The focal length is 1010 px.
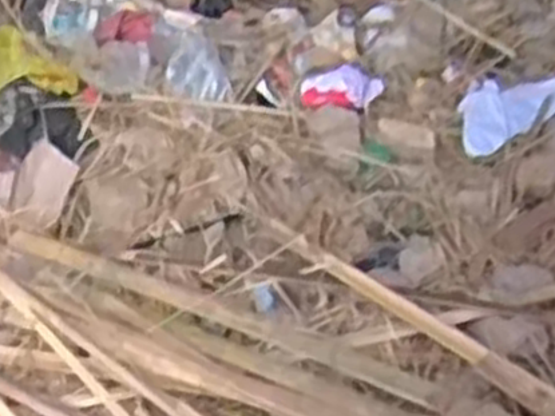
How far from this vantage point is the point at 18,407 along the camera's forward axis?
0.942 m

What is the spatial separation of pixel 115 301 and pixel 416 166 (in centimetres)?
39.5

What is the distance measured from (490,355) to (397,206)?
24.2 centimetres

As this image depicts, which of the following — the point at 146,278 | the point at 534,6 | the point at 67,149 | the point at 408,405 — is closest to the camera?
the point at 408,405

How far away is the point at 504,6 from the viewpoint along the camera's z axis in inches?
56.34

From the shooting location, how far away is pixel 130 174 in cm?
119.9

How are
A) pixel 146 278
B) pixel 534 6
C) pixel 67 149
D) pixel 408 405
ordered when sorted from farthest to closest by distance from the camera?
pixel 534 6
pixel 67 149
pixel 146 278
pixel 408 405

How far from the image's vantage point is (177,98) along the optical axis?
4.254 feet

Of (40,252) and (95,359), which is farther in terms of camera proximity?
(40,252)

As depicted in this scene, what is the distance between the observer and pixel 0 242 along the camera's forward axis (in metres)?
1.099

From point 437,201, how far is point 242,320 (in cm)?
28.2

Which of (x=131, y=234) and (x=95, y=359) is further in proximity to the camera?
(x=131, y=234)

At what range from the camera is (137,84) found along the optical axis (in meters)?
1.315

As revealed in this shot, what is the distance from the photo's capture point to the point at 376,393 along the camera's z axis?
0.972 meters

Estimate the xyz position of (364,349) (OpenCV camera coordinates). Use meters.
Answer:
(0.085, 0.140, 1.013)

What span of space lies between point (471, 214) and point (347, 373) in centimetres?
27.9

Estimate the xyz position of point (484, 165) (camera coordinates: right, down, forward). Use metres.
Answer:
(0.246, -0.051, 1.228)

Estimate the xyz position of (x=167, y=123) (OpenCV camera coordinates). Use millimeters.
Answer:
(-135, -103, 1234)

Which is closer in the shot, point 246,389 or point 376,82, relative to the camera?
point 246,389

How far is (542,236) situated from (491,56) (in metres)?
0.355

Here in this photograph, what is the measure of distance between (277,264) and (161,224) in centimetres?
15.2

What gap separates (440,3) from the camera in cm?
147.1

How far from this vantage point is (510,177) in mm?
1211
